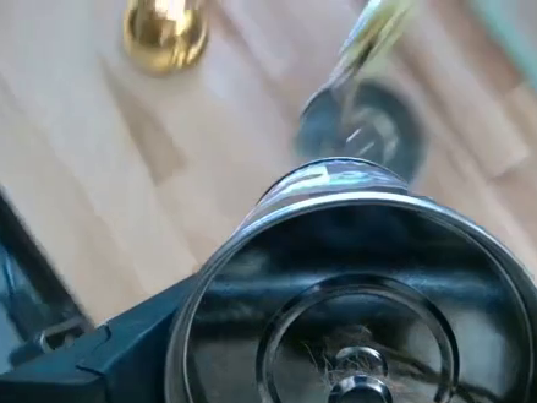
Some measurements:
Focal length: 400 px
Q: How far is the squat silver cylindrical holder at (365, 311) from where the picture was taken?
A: About 75 millimeters from the camera.
